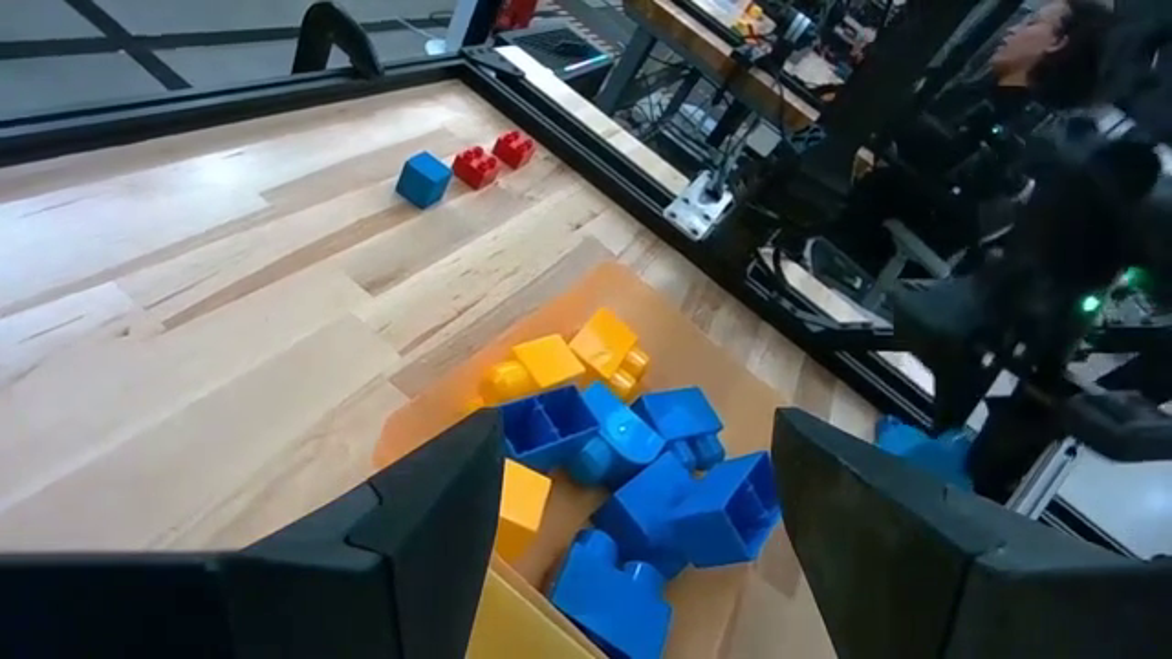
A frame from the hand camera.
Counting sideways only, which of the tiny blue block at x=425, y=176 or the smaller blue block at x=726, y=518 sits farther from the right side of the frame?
The tiny blue block.
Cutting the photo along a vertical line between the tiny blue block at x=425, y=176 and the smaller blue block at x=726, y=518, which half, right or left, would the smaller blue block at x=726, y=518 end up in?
Right.
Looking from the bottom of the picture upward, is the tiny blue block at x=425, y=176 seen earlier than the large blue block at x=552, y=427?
No.
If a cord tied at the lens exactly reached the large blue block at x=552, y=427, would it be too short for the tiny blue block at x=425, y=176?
Yes.
